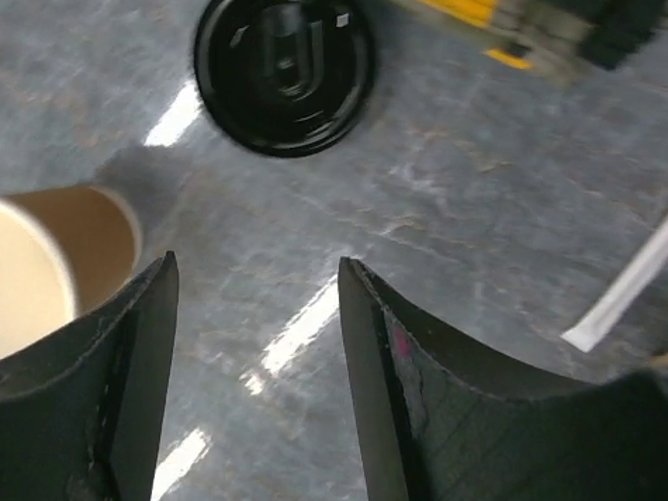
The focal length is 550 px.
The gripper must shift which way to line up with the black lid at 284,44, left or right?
right

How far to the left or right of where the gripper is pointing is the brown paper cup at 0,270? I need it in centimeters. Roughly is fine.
left: 11 centimeters

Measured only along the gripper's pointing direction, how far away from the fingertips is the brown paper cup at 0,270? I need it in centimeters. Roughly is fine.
approx. 5 centimeters

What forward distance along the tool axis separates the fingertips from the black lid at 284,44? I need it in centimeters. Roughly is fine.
approx. 15 centimeters

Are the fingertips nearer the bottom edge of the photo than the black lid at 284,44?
yes

